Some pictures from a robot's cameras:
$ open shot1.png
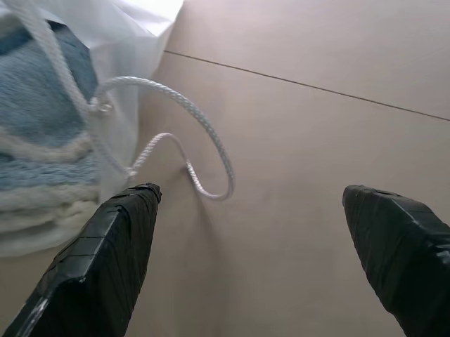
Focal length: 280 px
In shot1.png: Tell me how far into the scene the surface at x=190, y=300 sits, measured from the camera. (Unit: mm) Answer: 131 millimeters.
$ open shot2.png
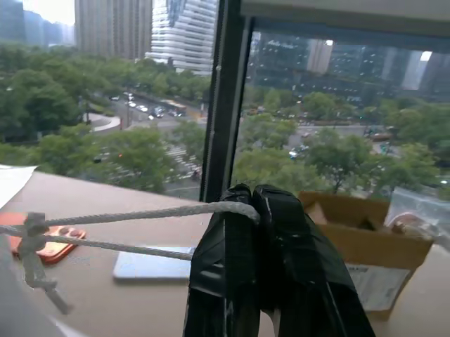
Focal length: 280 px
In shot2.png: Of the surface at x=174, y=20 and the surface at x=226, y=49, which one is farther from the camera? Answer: The surface at x=174, y=20.
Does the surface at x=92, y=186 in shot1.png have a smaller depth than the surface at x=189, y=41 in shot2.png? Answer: Yep.
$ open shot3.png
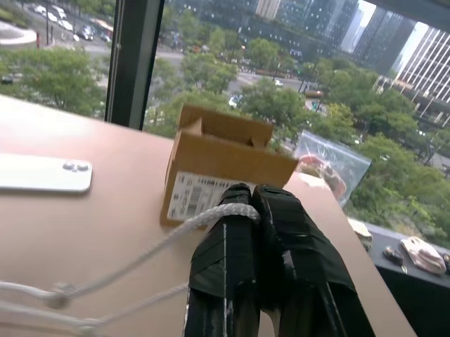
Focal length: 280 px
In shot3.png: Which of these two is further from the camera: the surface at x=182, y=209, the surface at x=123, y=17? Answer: The surface at x=123, y=17.
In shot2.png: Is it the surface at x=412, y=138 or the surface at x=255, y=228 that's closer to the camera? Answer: The surface at x=255, y=228.
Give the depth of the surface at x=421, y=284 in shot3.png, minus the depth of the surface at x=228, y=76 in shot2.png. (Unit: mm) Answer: 139 millimeters.
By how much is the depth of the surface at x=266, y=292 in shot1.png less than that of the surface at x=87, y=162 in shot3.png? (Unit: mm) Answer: 306 millimeters.
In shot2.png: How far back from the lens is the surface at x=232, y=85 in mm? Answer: 736 millimeters.
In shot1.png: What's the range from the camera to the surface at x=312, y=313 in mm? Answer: 123 millimeters.
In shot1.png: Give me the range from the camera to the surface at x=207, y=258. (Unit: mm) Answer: 141 millimeters.
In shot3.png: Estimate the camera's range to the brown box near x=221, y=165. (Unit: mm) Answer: 321 millimeters.
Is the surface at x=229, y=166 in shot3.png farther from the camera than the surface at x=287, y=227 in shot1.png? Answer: Yep.
